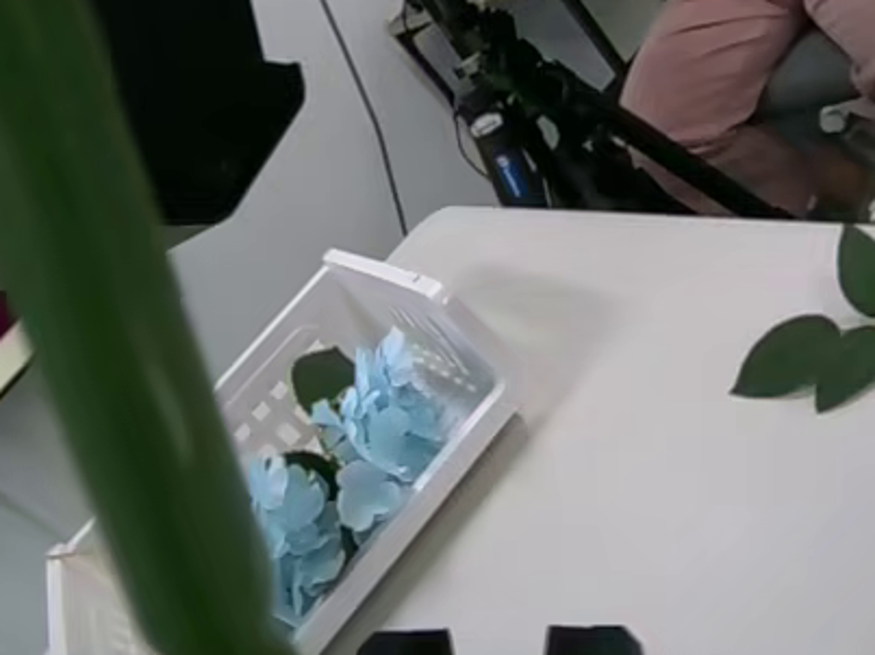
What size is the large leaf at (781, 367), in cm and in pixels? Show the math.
True size ~ 5.4 cm
Endpoints: (767, 397), (807, 316)
Size in the image = sqrt((807 - 767)**2 + (397 - 316)**2) = 90 px
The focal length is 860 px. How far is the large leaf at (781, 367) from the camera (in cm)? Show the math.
Depth = focal length * true size / size in the image = 860 * 5.4 / 90 = 51.6 cm
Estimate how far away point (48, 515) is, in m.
2.090
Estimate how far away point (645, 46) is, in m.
1.415
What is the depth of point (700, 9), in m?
1.352
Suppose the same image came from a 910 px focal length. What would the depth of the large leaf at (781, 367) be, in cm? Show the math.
Depth = focal length * true size / size in the image = 910 * 5.4 / 90 = 54.6 cm
